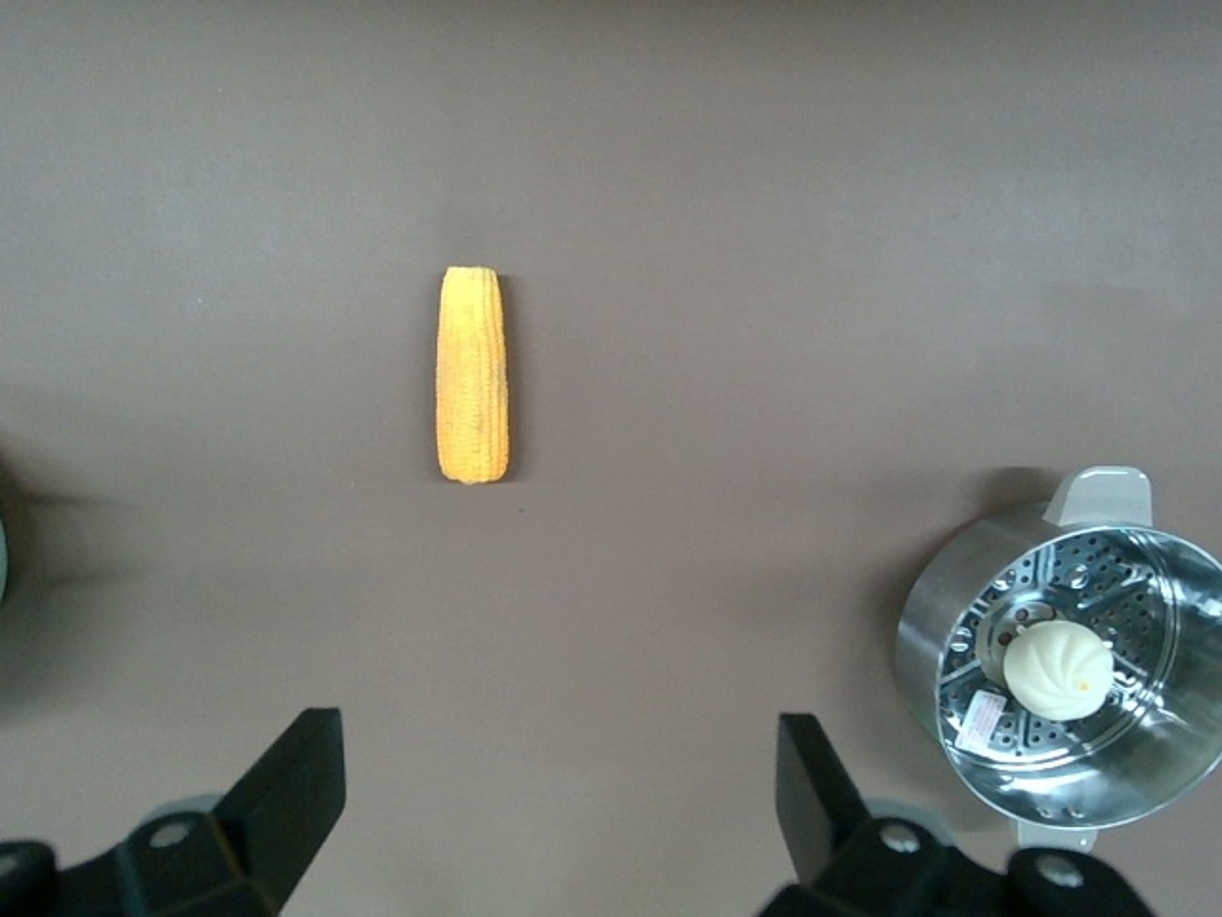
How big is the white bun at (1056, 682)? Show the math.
Real span ≈ 8.1 cm
Edges: (1056, 619), (1056, 723)
Span in pixels = 723 - 619 = 104 px
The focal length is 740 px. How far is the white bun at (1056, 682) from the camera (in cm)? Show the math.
Depth = focal length * real span / span in pixels = 740 * 8.1 / 104 = 57.6 cm
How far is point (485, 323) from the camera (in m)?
0.507
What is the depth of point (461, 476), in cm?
52.9
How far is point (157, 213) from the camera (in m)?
0.532
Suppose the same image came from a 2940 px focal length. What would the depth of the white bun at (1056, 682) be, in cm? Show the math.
Depth = focal length * real span / span in pixels = 2940 * 8.1 / 104 = 229.0 cm
